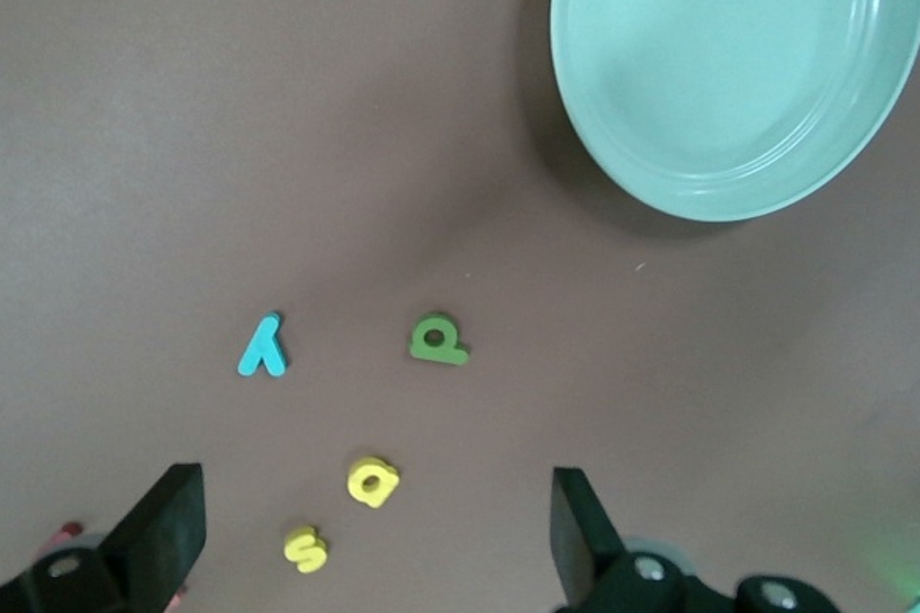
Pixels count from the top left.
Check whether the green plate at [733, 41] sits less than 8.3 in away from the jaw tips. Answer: no
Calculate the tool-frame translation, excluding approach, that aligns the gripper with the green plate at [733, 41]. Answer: right 6.8 in, up 6.1 in
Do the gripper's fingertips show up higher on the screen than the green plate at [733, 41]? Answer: no
